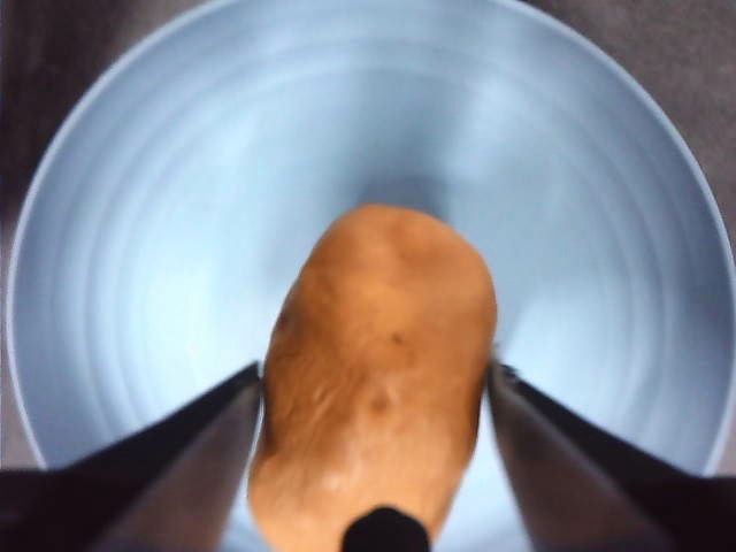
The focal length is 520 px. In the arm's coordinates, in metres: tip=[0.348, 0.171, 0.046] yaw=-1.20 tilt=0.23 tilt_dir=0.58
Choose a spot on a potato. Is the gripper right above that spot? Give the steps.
Potato: pixel (375, 368)
Spot straight below the gripper: (376, 374)
Offset right in the image ≈ 0.001 m
Offset up in the image ≈ 0.011 m
Image right, in the arm's axes = (cos(yaw), sin(yaw)) = (cos(-1.20), sin(-1.20)) = (0.362, -0.932)
Image up, in the arm's axes = (-sin(yaw), cos(yaw)) = (0.932, 0.362)
Move = offset right × image right + offset up × image up = 0.001 × (0.362, -0.932) + 0.011 × (0.932, 0.362) = (0.011, 0.003) m
Target = tip + move = (0.348, 0.171) + (0.011, 0.003) = (0.359, 0.174) m
Distance to move = √(0.011² + 0.003²) = 0.011 m
Lined up (within 0.02 m)? 0.011 < 0.02, so yes
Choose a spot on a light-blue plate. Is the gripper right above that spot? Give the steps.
Light-blue plate: pixel (148, 229)
Spot straight below the gripper: (376, 374)
Offset right in the image ≈ -0.069 m
Offset up in the image ≈ 0.035 m
Image right, in the arm's axes = (cos(yaw), sin(yaw)) = (cos(-1.20), sin(-1.20)) = (0.362, -0.932)
Image up, in the arm's axes = (-sin(yaw), cos(yaw)) = (0.932, 0.362)
Move = offset right × image right + offset up × image up = -0.069 × (0.362, -0.932) + 0.035 × (0.932, 0.362) = (0.008, 0.077) m
Target = tip + move = (0.348, 0.171) + (0.008, 0.077) = (0.356, 0.248) m
Distance to move = √(0.008² + 0.077²) = 0.077 m
Lined up (within 0.02 m)? 0.077 ≥ 0.02, so no
